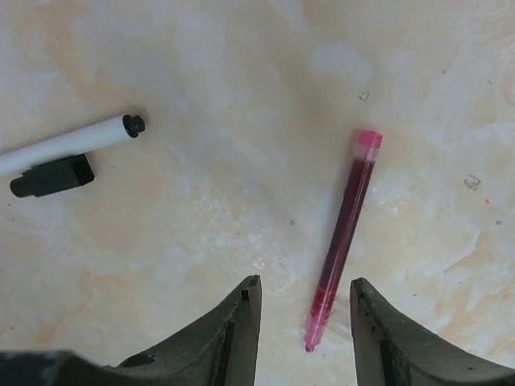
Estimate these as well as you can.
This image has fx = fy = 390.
The small red cap seen at (369, 138) sits 68 millimeters from the gripper's fingertips.
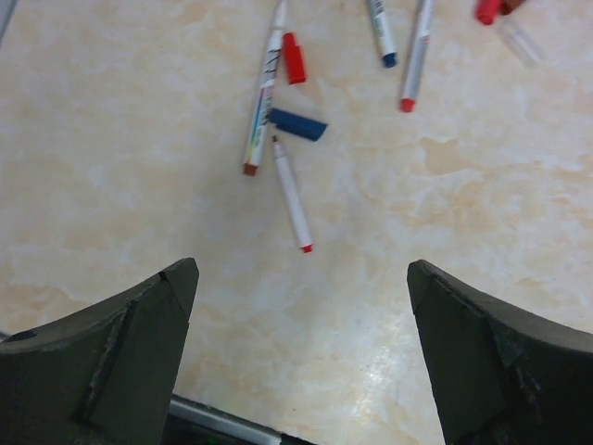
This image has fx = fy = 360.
The white pen seen at (283, 164) sits 130 millimeters from the gripper's fingertips.
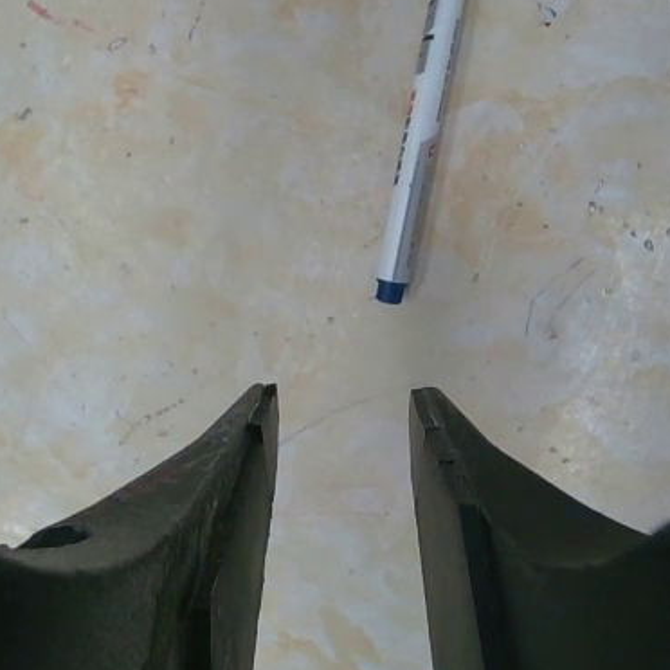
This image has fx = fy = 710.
The blue cap seen at (389, 292) sits 81 millimeters from the gripper's fingertips.
